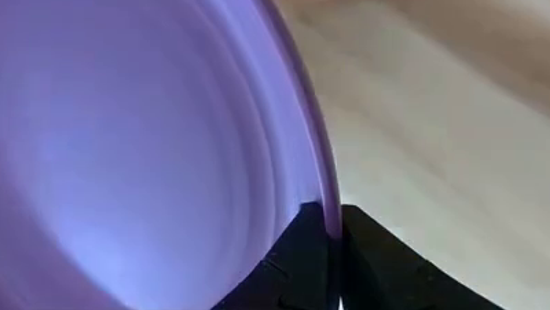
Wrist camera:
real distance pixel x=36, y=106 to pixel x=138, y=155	1.9 inches.
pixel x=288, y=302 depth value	2.4 inches.
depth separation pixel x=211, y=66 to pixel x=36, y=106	1.8 inches.
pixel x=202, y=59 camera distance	4.7 inches.
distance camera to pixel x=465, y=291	2.5 inches.
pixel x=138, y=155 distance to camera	5.7 inches.
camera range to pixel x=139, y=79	5.2 inches.
